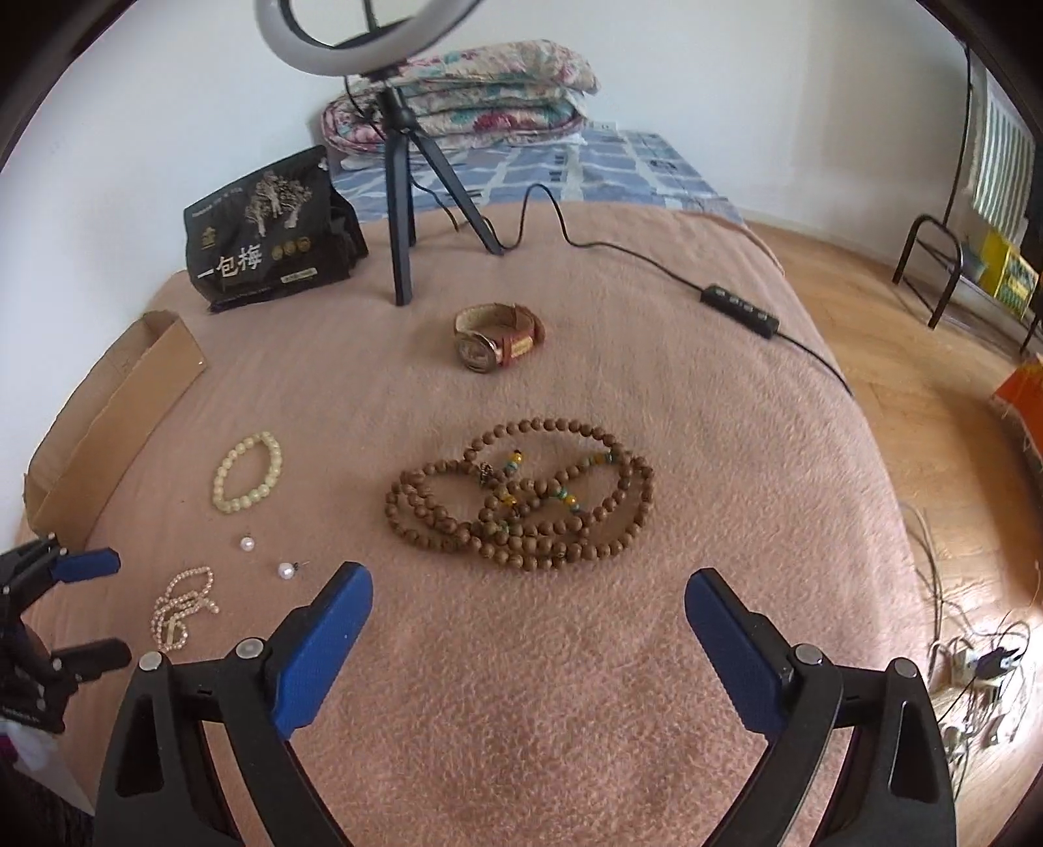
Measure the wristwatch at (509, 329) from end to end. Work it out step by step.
Real size ≈ 5.8 cm
Edges: (456, 348), (538, 319)
Size in the image = √((538 − 456)² + (348 − 319)²) = 87 px
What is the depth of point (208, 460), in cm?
22.6
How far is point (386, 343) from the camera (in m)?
0.285
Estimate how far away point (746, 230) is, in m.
0.397
